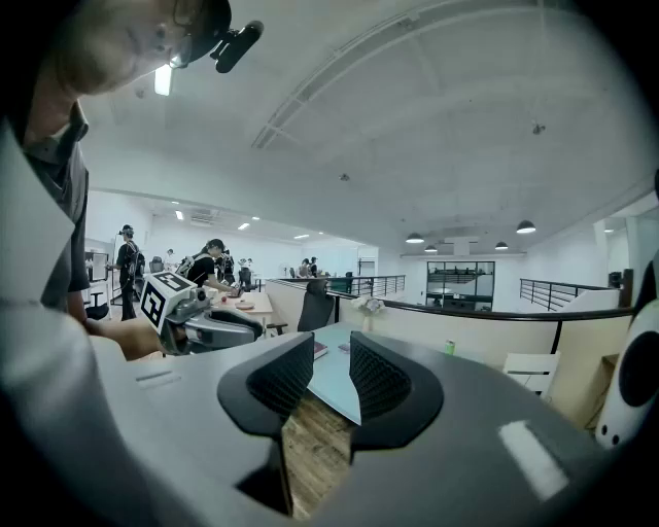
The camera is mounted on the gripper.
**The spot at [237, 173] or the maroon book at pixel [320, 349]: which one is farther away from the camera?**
the spot at [237, 173]

